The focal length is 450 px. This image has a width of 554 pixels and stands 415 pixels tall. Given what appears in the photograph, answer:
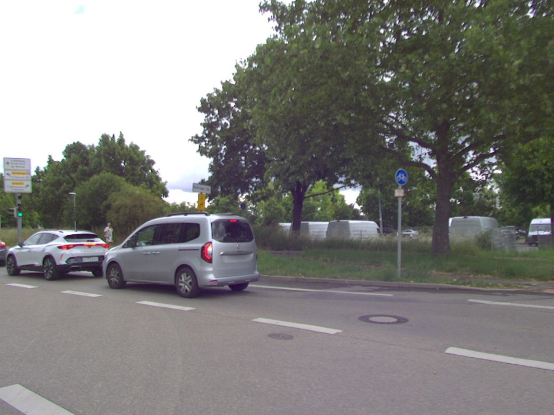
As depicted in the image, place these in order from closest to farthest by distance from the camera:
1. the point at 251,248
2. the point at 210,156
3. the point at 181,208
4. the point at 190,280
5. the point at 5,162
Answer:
the point at 190,280
the point at 251,248
the point at 210,156
the point at 5,162
the point at 181,208

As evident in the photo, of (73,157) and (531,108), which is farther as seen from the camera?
(73,157)

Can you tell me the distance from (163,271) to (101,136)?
1363 inches

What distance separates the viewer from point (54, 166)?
4741 centimetres

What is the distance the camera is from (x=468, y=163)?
57.6 feet

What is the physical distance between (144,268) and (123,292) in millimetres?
1003

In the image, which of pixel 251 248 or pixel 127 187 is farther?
pixel 127 187

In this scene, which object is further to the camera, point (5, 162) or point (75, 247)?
point (5, 162)

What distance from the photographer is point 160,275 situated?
10.1 m

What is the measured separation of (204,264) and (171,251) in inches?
42.1

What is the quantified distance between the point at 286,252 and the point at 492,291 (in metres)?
7.92

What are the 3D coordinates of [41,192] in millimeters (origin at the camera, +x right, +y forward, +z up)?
(-22016, 41855, 1378)

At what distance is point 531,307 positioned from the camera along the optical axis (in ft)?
27.2

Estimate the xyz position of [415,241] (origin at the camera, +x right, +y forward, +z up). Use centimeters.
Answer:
(759, 2478, -184)

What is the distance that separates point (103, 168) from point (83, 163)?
5898 millimetres

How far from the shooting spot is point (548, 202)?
25.8 meters

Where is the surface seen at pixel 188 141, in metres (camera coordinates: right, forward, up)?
(-5.66, 28.90, 4.11)

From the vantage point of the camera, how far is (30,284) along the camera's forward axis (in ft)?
43.7

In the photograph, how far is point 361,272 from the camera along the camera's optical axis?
1293cm

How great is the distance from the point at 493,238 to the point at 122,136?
1243 inches

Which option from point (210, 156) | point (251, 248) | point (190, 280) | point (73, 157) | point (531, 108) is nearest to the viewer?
point (190, 280)

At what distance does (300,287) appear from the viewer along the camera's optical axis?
11.9 metres

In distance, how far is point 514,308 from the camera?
27.0 ft
